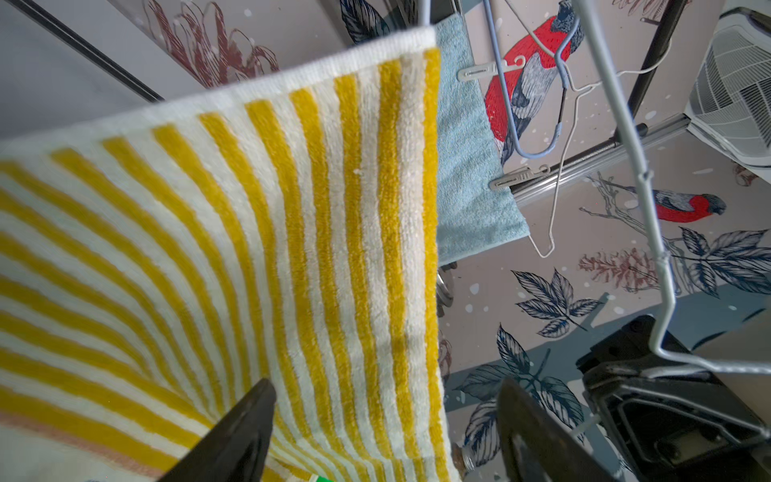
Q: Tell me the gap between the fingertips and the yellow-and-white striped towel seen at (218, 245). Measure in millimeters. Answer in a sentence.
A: The separation between the fingertips and the yellow-and-white striped towel seen at (218, 245) measures 86 millimeters.
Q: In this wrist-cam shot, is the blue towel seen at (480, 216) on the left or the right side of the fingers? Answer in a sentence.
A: The blue towel seen at (480, 216) is positioned to the gripper's right.
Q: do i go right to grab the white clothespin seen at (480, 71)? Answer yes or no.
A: yes
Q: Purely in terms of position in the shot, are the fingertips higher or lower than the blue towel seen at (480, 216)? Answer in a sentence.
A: The fingertips are lower in the shot.
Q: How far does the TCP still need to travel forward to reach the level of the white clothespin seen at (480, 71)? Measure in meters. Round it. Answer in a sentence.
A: The approach-axis offset between the TCP and the white clothespin seen at (480, 71) is 0.33 meters.
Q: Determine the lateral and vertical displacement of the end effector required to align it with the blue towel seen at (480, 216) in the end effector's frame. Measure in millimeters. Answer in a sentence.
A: In the end effector's frame, pointing the fingers straight at the blue towel seen at (480, 216) calls for a shift of 152 millimeters to the right and 79 millimeters down.
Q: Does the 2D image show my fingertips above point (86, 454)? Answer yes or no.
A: Yes.
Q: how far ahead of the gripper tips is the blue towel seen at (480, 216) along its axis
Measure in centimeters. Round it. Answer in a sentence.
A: The gripper's remaining advance to be level with the blue towel seen at (480, 216) is 33 centimeters.
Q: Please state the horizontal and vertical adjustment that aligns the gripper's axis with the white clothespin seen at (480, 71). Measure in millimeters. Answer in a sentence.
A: The alignment correction needed for the white clothespin seen at (480, 71) in the gripper's frame is 122 millimeters to the right and 107 millimeters up.
